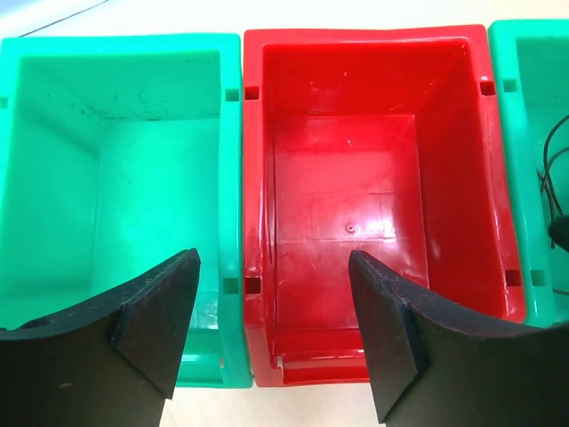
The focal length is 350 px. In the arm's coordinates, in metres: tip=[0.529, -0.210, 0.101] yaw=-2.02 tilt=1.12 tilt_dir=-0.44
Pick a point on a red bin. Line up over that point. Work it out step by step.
Red bin: at (374, 155)
Where the gripper would land: (274, 257)
Gap right in the image ≈ 0.064 m
Gap up in the image ≈ 0.075 m
Image right, in the arm's axes = (cos(yaw), sin(yaw)) = (cos(-2.02), sin(-2.02)) = (-0.434, -0.901)
Image up, in the arm's axes = (-sin(yaw), cos(yaw)) = (0.901, -0.434)
Move = gap right × image right + gap up × image up = 0.064 × (-0.434, -0.901) + 0.075 × (0.901, -0.434) = (0.040, -0.090) m
New position = tip + move = (0.529, -0.210) + (0.040, -0.090) = (0.569, -0.300) m
Distance to move = √(0.040² + (-0.090)²) = 0.098 m
Lined up already (within 0.02 m)? 0.098 ≥ 0.02, so no
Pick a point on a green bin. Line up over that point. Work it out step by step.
Green bin: at (121, 126)
Where the gripper would land: (274, 257)
Gap right in the image ≈ -0.110 m
Gap up in the image ≈ 0.099 m
Image right, in the arm's axes = (cos(yaw), sin(yaw)) = (cos(-2.02), sin(-2.02)) = (-0.434, -0.901)
Image up, in the arm's axes = (-sin(yaw), cos(yaw)) = (0.901, -0.434)
Move = gap right × image right + gap up × image up = -0.110 × (-0.434, -0.901) + 0.099 × (0.901, -0.434) = (0.137, 0.056) m
New position = tip + move = (0.529, -0.210) + (0.137, 0.056) = (0.666, -0.154) m
Distance to move = √(0.137² + 0.056²) = 0.148 m
Lined up already (within 0.02 m)? 0.148 ≥ 0.02, so no
